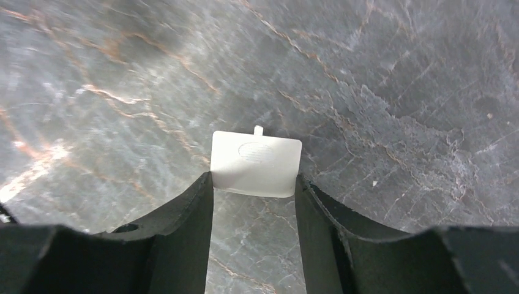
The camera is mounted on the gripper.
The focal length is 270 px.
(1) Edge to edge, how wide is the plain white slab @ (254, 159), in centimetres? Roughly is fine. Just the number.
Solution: 5
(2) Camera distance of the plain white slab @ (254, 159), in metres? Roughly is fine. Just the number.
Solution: 0.14
